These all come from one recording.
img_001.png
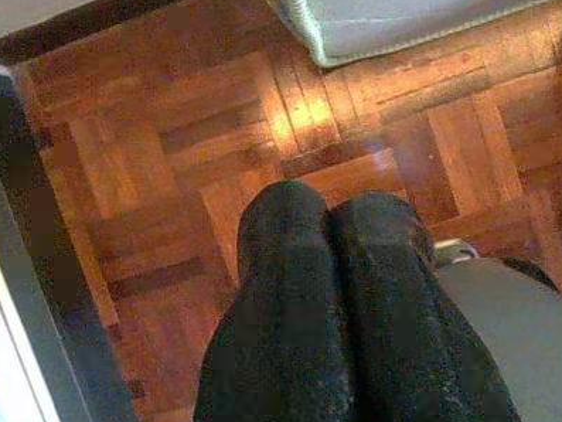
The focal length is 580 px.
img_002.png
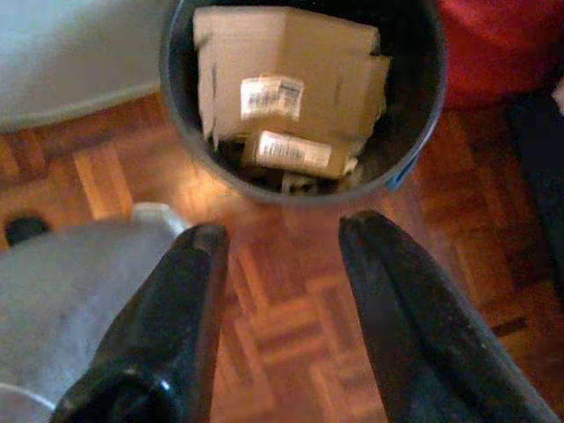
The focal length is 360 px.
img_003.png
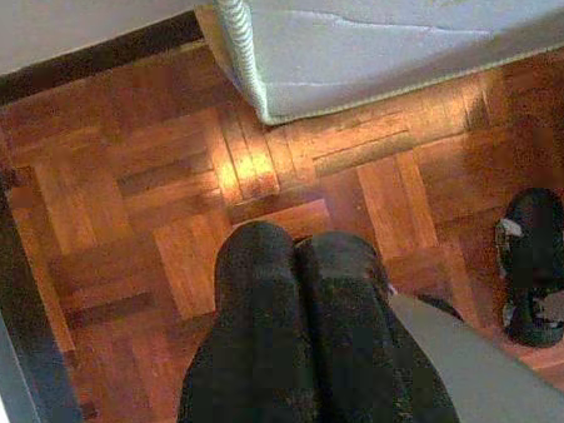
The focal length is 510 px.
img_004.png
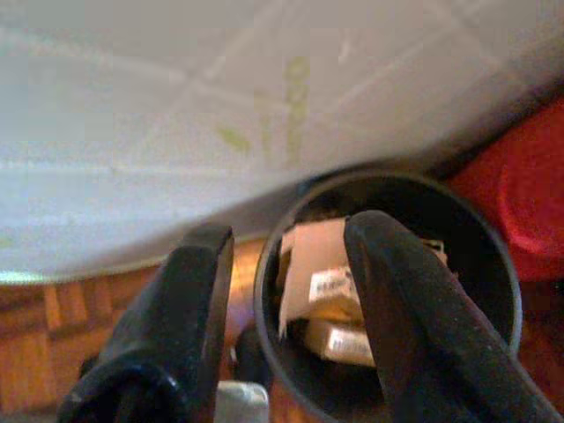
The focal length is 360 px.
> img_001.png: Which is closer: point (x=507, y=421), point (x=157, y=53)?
point (x=507, y=421)
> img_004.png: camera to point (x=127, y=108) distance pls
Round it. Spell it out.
seven inches
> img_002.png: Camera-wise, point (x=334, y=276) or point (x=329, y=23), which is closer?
point (x=329, y=23)
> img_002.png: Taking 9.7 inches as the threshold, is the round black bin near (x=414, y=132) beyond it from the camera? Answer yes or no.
yes
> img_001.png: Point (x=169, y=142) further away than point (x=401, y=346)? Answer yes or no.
yes
